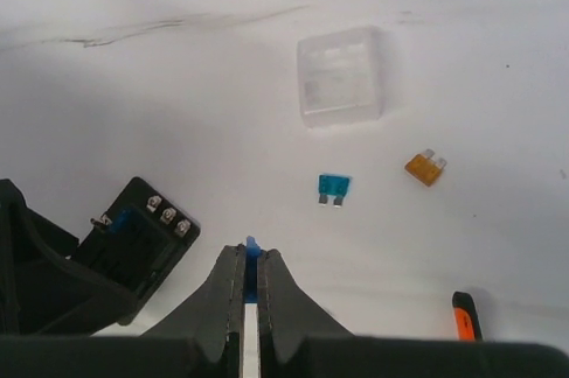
Operator: I'd like the distance from the camera to the amber fuse seen at column 423, row 164.
Robot: 279 mm
Operator: Looking at the amber fuse seen at column 423, row 164, how wide is it?
Robot: 19 mm
